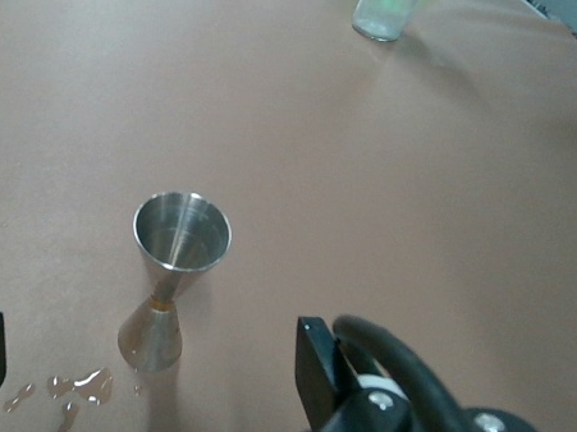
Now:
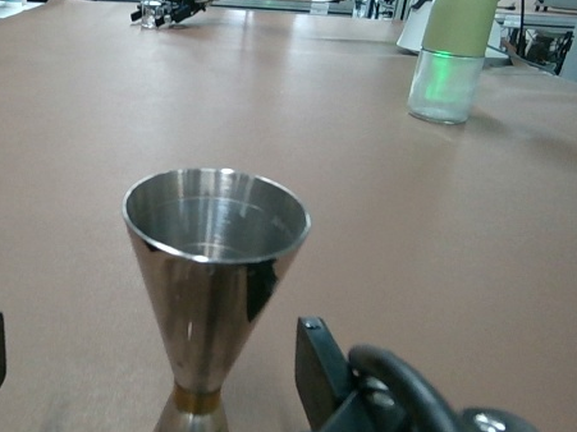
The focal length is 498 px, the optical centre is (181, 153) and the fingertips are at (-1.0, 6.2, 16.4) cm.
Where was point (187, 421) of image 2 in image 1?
[155, 313]
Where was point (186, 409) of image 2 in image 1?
[154, 308]
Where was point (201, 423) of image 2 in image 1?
[165, 317]
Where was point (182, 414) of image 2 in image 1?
[151, 309]
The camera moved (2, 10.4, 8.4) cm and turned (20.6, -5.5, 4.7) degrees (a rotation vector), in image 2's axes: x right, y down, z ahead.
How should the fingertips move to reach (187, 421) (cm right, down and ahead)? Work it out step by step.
Same point in image 1: (155, 313)
Lens distortion: small
Corrected for the turn = (155, 313) rotated by (-20.6, 5.5, -4.7) degrees = (227, 548)
Parallax in y = 548 - 421 = 127 px
Pixels from centre = 548 - 153 = 395 px
Depth = (focal length * move down - pixels from centre * move ahead) / parallax = (498 * 10.4 - 395 * 8.4) / 127 = (5179.2 - 3318) / 127 = 1861.2 / 127 = 14.7 cm
Right of the camera = (x - centre x) * depth / focal length = (187 - 181) * 14.7 / 498 = 0.2 cm
Down from the camera = (y - centre y) * depth / focal length = (421 - 153) * 14.7 / 498 = 7.9 cm
From the fingertips = (right, down, depth) - fingertips = (0.2, 7.9, 14.7) - (-1.0, 6.2, 16.4) = (1.2, 1.7, -1.7) cm
Between the fingers? maybe
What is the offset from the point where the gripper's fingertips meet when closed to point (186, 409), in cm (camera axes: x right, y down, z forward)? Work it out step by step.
Same point in image 1: (154, 308)
Lens distortion: small
Corrected for the turn = (154, 308) rotated by (-20.6, 5.5, -4.7) degrees = (226, 541)
Parallax in y = 541 - 409 = 132 px
Pixels from centre = 541 - 153 = 388 px
Depth = (focal length * move down - pixels from centre * move ahead) / parallax = (498 * 10.4 - 388 * 8.4) / 132 = (5179.2 - 3259.2) / 132 = 1920 / 132 = 14.5 cm
Right of the camera = (x - centre x) * depth / focal length = (186 - 181) * 14.5 / 498 = 0.1 cm
Down from the camera = (y - centre y) * depth / focal length = (409 - 153) * 14.5 / 498 = 7.5 cm
From the fingertips = (right, down, depth) - fingertips = (0.1, 7.5, 14.5) - (-1.0, 6.2, 16.4) = (1.1, 1.3, -1.9) cm
Between the fingers? maybe
